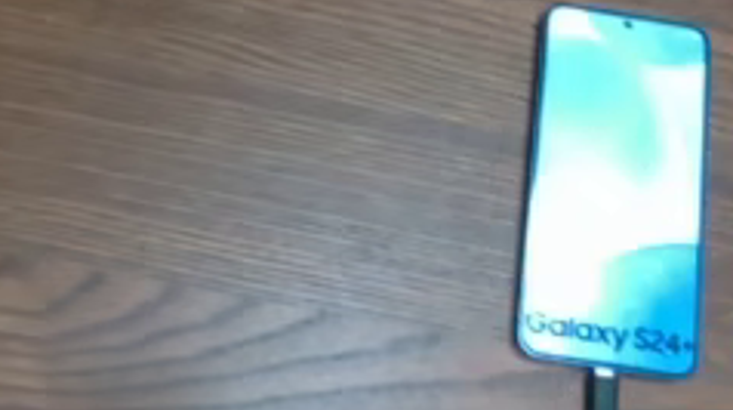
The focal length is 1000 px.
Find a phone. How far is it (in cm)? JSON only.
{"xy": [617, 201], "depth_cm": 42.7}
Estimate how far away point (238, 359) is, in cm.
40.9
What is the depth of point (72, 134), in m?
0.428
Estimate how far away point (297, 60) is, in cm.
44.2
